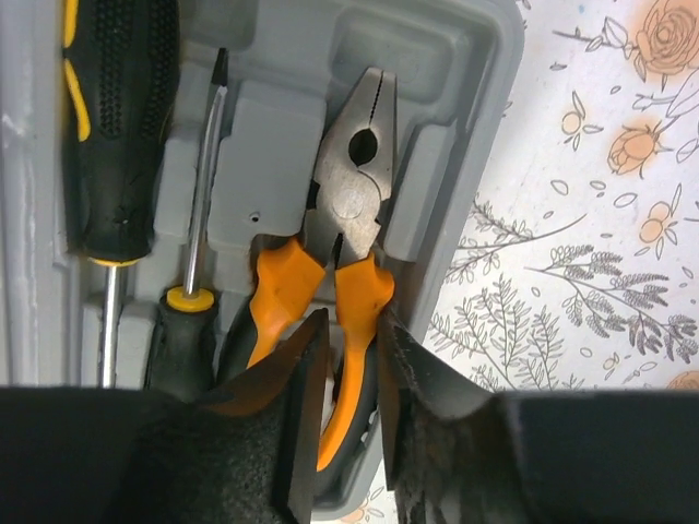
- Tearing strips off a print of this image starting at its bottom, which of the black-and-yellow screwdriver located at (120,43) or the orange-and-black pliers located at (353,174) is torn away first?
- The orange-and-black pliers
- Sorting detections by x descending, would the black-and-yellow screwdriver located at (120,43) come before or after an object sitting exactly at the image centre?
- After
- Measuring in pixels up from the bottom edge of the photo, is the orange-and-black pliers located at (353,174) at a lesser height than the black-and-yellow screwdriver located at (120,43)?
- Yes
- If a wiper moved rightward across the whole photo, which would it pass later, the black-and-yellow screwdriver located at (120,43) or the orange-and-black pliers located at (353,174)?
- The orange-and-black pliers
